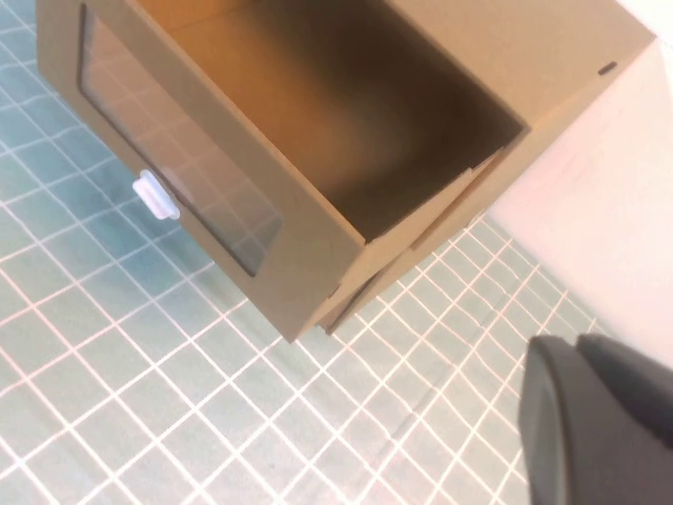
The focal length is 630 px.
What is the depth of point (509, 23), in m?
0.490
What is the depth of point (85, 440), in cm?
45.4
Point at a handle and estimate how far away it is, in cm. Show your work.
Location: (157, 198)
Edges: (140, 177), (173, 219)
Size in pixels = √((173 - 140)² + (219 - 177)²) = 53 px
Actual size ≈ 3.5 cm
Depth = focal length · actual size / size in pixels = 630 · 3.5 / 53 = 41.6 cm
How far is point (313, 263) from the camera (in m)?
0.357
